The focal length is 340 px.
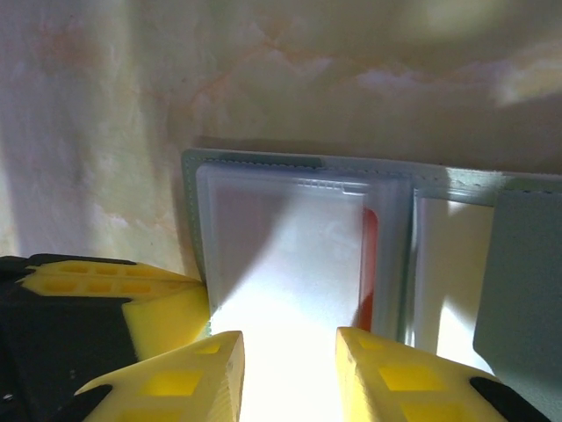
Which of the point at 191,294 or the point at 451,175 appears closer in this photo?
the point at 451,175

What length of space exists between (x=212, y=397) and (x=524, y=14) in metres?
0.09

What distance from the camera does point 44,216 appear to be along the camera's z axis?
24.5 centimetres

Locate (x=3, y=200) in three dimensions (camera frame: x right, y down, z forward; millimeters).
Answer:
(-244, -9, 294)

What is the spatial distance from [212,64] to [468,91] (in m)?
0.08

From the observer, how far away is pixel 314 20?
0.299 ft

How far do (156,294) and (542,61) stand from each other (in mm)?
125

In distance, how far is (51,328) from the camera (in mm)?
100

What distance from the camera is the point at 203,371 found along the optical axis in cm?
6.9

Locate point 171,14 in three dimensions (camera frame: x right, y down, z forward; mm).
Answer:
(-40, -71, 121)

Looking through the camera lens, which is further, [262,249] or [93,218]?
[93,218]

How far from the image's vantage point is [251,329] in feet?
0.38

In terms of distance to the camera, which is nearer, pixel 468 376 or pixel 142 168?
pixel 468 376

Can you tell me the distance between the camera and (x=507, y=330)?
7.4cm

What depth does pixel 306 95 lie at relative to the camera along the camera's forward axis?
0.10 m

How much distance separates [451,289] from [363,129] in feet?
0.15

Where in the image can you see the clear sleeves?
[290, 245]

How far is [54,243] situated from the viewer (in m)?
0.25
